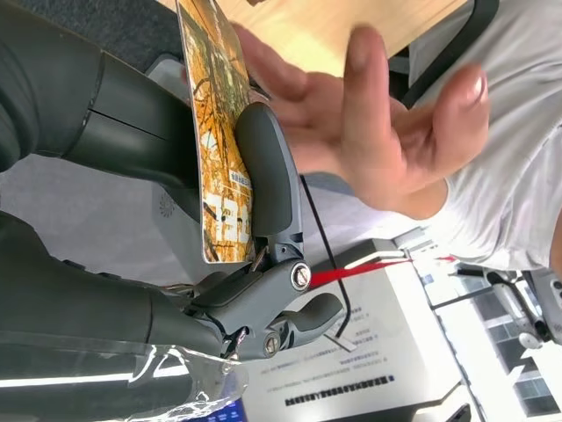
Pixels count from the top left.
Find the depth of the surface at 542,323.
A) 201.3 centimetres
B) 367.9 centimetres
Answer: A
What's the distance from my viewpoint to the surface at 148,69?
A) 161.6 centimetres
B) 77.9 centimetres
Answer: A
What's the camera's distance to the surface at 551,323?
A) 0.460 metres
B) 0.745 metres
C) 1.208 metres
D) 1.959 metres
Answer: D
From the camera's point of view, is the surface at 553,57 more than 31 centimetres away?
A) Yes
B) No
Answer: A
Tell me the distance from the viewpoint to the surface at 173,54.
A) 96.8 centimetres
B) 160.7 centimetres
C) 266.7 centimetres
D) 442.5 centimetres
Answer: B
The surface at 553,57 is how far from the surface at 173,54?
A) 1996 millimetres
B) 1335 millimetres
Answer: B
